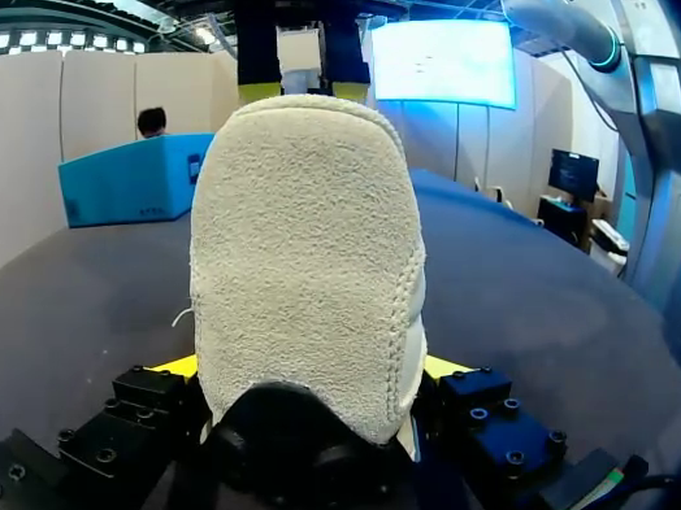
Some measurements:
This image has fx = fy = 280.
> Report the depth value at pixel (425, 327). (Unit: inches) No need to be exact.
Maybe 7 in.
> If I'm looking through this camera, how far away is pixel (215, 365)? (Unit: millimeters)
Depth: 63 mm.
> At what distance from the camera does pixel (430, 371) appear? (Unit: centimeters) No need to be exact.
It's 9 cm away.
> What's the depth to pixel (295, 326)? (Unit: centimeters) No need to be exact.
Its depth is about 6 cm.
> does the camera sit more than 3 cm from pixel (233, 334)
Yes
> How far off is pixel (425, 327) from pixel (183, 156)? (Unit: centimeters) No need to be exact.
45 cm or so.
